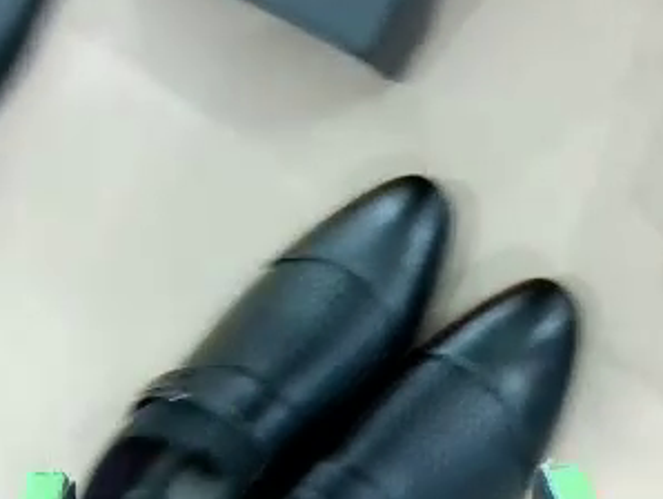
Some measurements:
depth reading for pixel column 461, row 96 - 43.8 centimetres
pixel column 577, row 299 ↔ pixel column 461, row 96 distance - 12.8 centimetres
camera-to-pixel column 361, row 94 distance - 45.0 centimetres
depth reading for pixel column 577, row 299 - 40.0 centimetres
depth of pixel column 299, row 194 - 44.2 centimetres
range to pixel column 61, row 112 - 48.4 centimetres
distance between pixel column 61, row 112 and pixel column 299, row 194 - 16.8 centimetres
